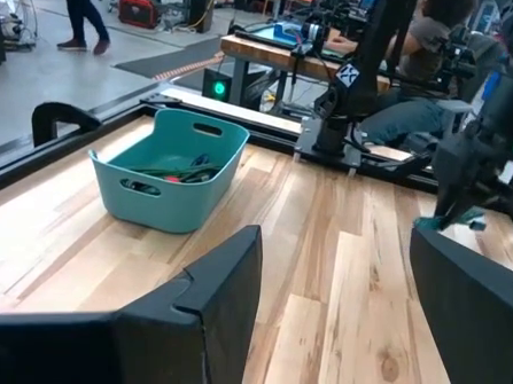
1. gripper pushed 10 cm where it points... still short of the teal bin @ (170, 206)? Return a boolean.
True
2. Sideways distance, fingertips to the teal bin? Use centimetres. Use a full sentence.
The arm's lateral step to align the jaws with the teal bin is 17 cm left.
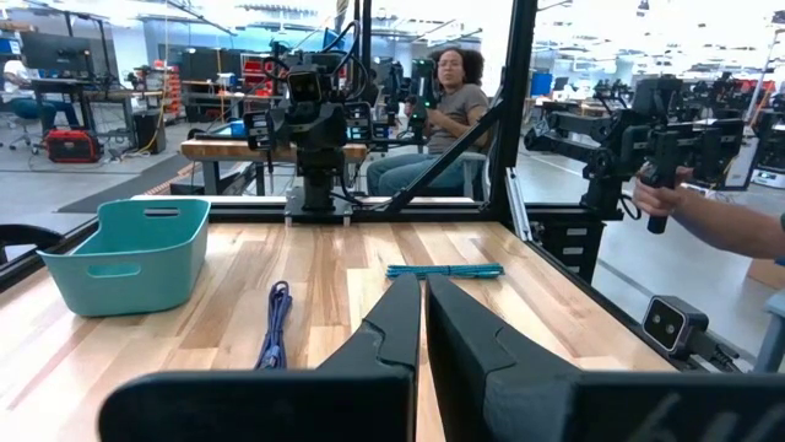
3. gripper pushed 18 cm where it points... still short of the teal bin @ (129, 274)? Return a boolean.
True
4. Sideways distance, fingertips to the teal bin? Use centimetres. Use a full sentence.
The arm's lateral step to align the jaws with the teal bin is 29 cm left.
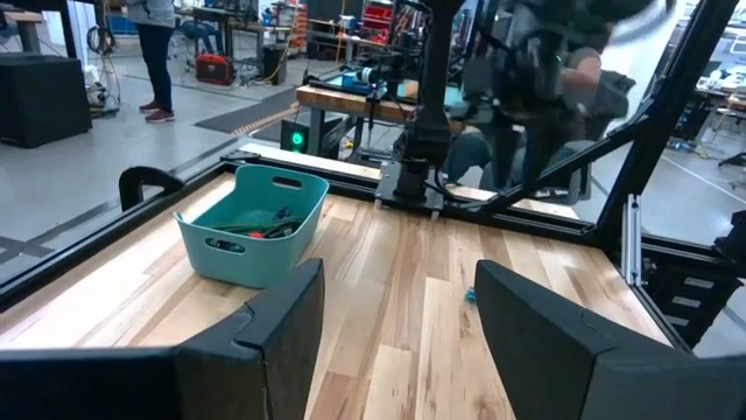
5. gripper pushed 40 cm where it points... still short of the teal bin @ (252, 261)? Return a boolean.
False
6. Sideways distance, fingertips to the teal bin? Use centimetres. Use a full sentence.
The arm's lateral step to align the jaws with the teal bin is 15 cm left.
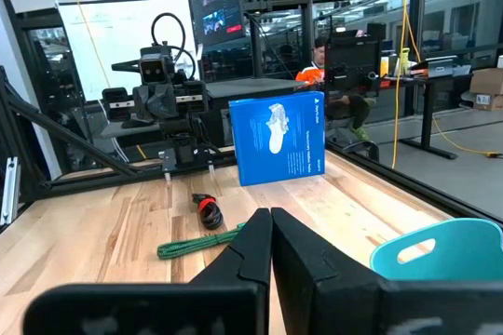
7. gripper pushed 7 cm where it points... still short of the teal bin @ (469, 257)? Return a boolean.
True
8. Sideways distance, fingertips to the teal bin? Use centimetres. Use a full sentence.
The arm's lateral step to align the jaws with the teal bin is 17 cm right.
